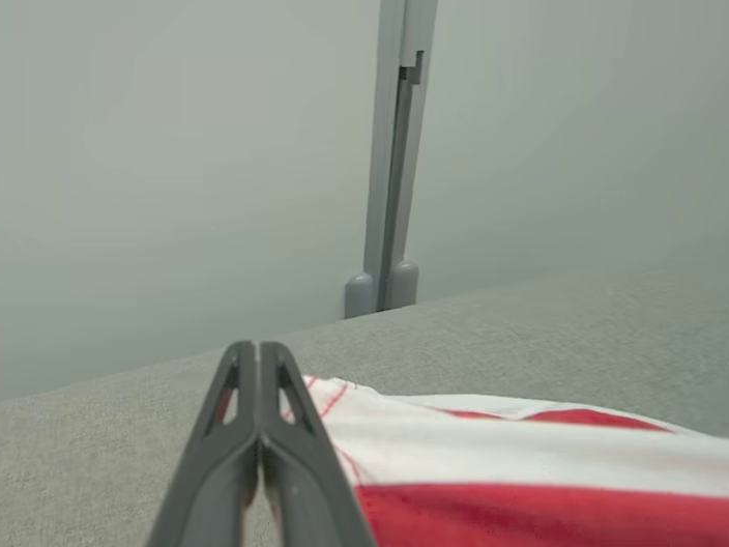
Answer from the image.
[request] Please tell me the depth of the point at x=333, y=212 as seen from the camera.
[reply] Somewhere near 62.0 centimeters.
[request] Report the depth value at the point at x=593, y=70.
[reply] 69.6 centimeters from the camera.
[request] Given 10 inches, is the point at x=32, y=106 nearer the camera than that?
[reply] Nope
